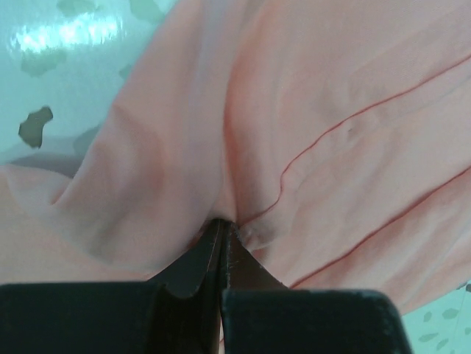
Question: Distance, please: fingertips to the cloth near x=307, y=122.
Answer: 2.6 inches

